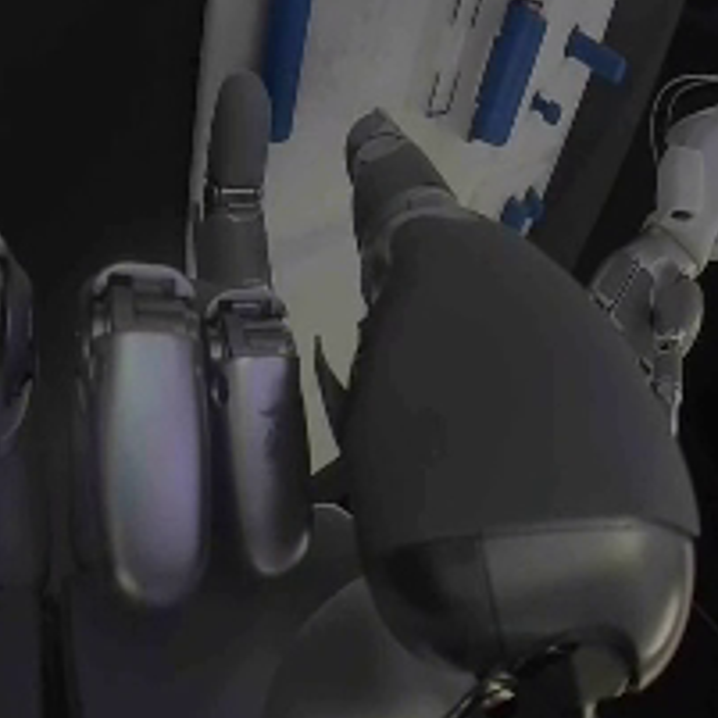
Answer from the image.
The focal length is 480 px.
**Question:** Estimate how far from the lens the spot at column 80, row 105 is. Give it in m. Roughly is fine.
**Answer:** 0.11m

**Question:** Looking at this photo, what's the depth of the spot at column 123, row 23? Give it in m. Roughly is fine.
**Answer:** 0.11m

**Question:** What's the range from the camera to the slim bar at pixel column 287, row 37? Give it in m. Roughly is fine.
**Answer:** 0.13m

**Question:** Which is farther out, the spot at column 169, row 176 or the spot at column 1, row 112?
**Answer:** The spot at column 169, row 176

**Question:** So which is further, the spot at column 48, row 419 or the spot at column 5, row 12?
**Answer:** The spot at column 48, row 419

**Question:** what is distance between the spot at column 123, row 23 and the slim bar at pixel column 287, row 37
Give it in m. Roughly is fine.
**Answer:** 0.05m

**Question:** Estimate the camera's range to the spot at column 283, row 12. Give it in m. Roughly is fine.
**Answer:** 0.13m

